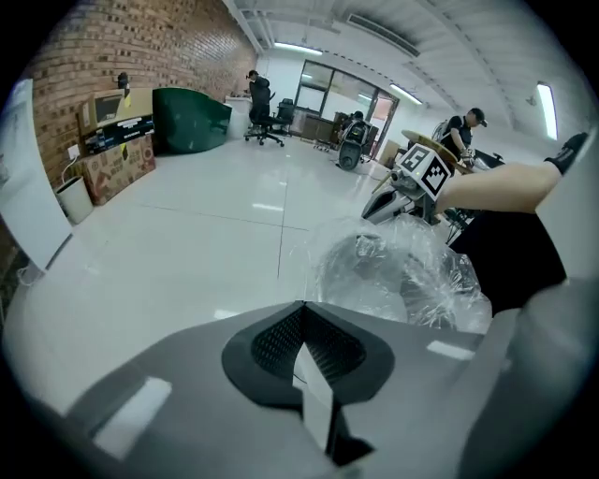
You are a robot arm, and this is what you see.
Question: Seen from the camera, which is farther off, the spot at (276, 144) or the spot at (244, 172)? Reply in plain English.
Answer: The spot at (276, 144) is further.

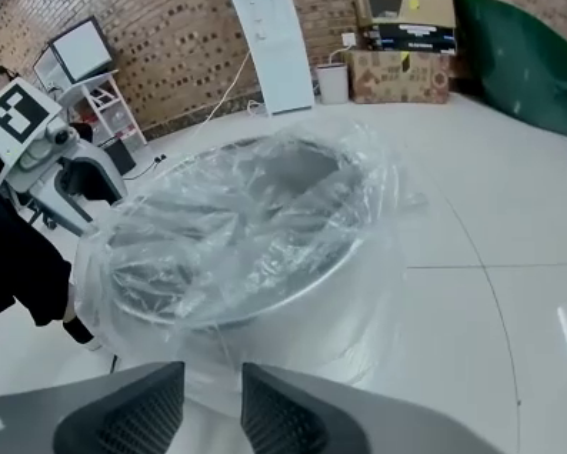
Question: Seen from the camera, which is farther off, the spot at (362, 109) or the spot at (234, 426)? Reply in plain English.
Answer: The spot at (362, 109) is further.

